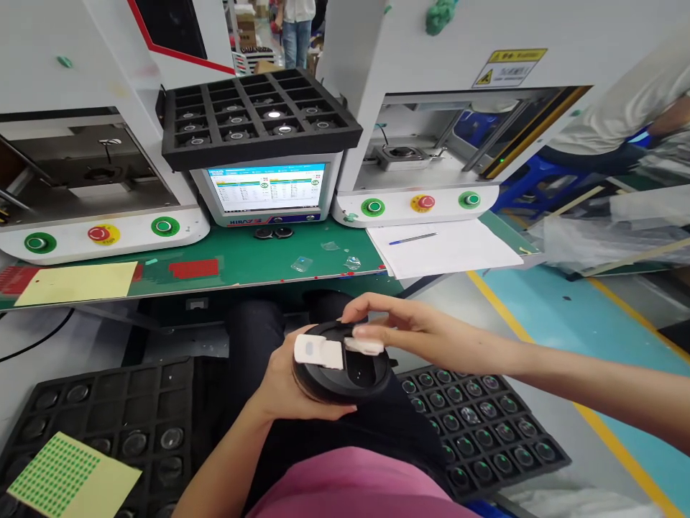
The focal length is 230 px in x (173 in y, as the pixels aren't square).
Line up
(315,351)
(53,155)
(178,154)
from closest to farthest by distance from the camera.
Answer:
(315,351)
(178,154)
(53,155)

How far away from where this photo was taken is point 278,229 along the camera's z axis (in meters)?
0.549

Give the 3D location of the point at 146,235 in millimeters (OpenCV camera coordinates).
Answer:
(-433, -71, 421)

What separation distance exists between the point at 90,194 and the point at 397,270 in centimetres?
70.7

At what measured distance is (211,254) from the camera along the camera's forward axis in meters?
0.473

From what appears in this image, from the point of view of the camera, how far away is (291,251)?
1.696 feet

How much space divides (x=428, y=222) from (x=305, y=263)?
13.87 inches

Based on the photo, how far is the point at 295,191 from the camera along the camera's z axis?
0.476 meters

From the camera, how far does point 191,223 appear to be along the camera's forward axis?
45.2cm

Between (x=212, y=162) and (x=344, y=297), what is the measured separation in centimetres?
83.5

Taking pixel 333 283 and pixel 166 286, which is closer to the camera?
pixel 166 286

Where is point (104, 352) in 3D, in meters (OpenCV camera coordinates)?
(-0.830, 0.438, 0.631)

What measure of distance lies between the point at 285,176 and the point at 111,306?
0.700 m

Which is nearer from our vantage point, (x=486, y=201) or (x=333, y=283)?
(x=486, y=201)

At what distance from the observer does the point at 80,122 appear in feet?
0.957

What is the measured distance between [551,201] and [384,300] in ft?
6.724

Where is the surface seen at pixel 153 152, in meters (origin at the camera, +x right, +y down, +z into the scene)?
(-0.306, -0.230, 0.311)

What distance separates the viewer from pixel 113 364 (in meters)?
0.662

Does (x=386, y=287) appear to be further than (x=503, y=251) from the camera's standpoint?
Yes

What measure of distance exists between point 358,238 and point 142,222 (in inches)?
19.75

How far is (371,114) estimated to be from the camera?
391mm

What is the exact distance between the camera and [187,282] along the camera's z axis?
0.422m

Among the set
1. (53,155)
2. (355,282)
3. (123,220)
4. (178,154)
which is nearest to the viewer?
(178,154)
